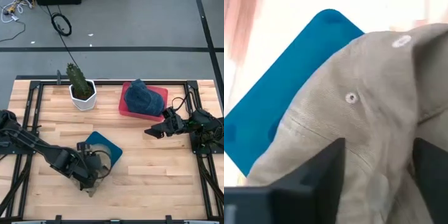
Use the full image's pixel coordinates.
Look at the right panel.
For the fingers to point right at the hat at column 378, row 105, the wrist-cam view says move up.
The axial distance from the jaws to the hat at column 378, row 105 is 2 cm.
